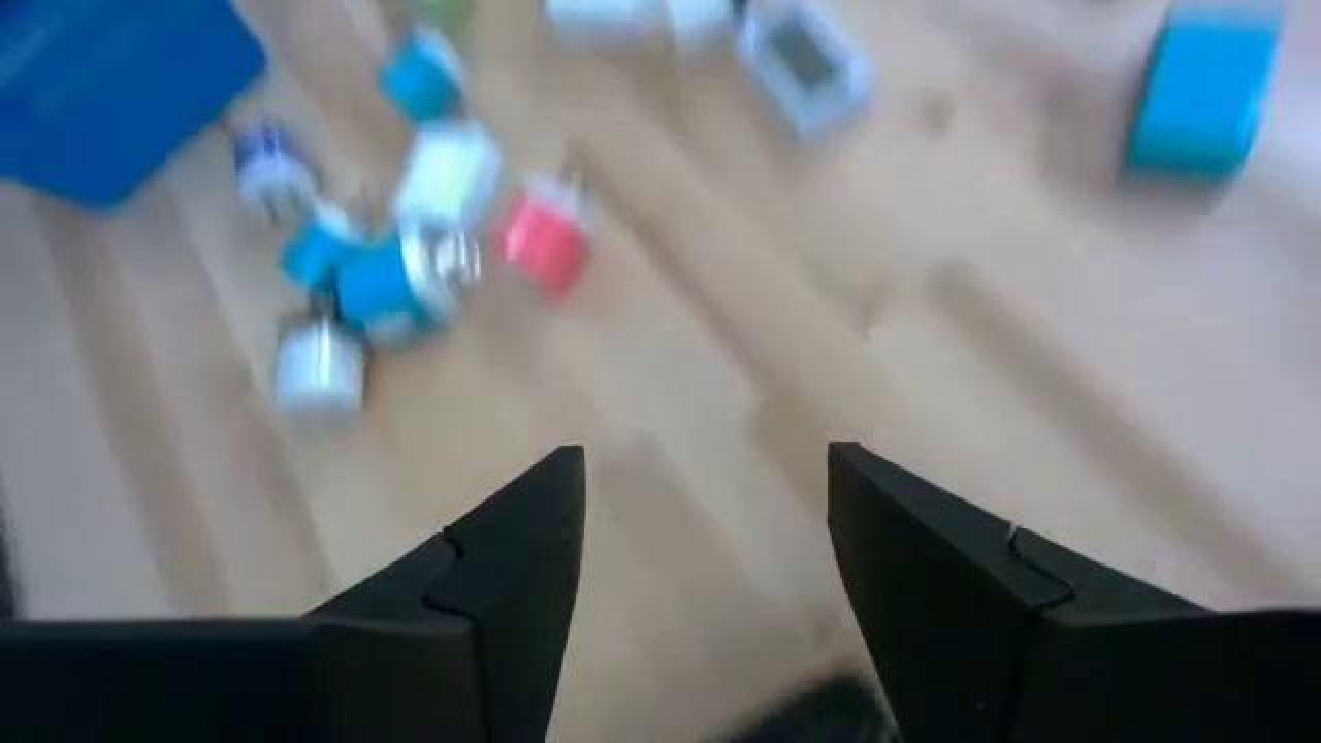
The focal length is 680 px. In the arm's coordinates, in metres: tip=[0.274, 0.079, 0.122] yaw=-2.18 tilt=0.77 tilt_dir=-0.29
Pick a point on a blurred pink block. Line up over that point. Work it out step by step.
Blurred pink block: at (541, 236)
Going straight down, the gripper lands at: (803, 556)
Offset right in the picture ≈ -0.089 m
Offset up in the picture ≈ 0.123 m
Picture right, in the arm's axes = (cos(yaw), sin(yaw)) = (cos(-2.18), sin(-2.18)) = (-0.572, -0.820)
Picture up, in the arm's axes = (-sin(yaw), cos(yaw)) = (0.820, -0.572)
Move = offset right × picture right + offset up × picture up = -0.089 × (-0.572, -0.820) + 0.123 × (0.820, -0.572) = (0.152, 0.003) m
Target = tip + move = (0.274, 0.079) + (0.152, 0.003) = (0.426, 0.082) m
Distance to move = √(0.152² + 0.003²) = 0.152 m
Lined up before the move (within 0.02 m)? 0.152 ≥ 0.02, so no
